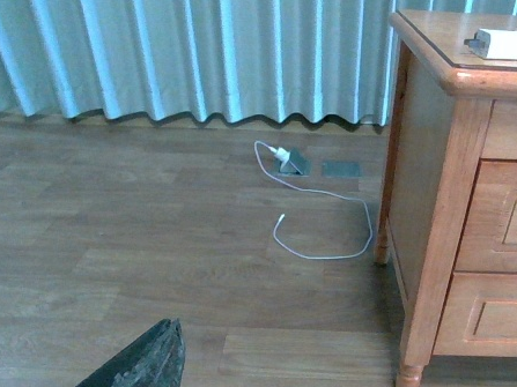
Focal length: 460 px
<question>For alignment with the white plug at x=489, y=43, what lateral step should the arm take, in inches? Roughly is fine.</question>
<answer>Right 6 inches</answer>
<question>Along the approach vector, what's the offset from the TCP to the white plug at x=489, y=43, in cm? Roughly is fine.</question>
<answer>Roughly 40 centimetres</answer>
